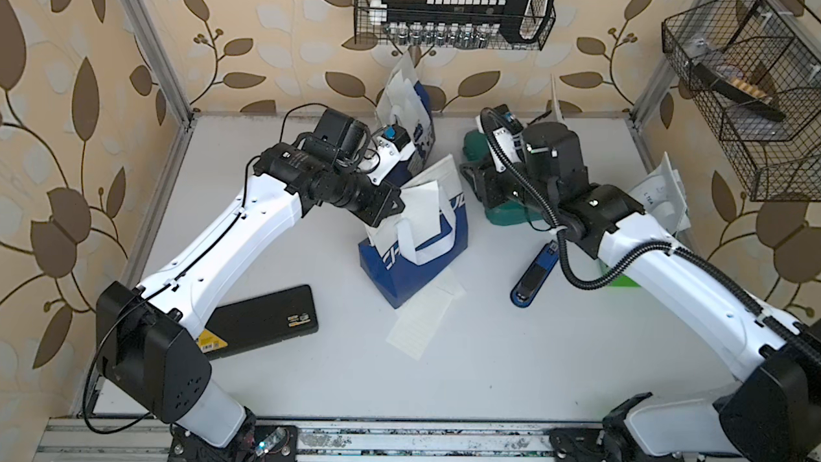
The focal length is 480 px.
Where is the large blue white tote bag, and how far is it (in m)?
(404, 98), 1.008 m
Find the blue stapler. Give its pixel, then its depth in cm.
(540, 267), 92.2 cm
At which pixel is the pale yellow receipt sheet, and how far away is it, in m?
(415, 321), 0.896 m
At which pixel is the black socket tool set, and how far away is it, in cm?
(516, 10), 85.3 cm
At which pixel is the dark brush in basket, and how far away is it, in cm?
(740, 91), 75.9 cm
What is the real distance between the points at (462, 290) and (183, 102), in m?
0.831
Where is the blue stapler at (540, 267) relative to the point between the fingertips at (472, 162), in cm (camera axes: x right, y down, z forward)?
15.5, 20.3, 11.7
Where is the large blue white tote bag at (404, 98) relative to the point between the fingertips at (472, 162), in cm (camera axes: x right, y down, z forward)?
-10.6, -13.6, 20.3
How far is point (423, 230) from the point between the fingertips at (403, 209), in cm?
5.0
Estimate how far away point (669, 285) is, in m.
0.492
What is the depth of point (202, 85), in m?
1.206
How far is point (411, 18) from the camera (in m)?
0.880
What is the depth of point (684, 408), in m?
0.548
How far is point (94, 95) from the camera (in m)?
0.917
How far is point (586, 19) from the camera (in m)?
1.047
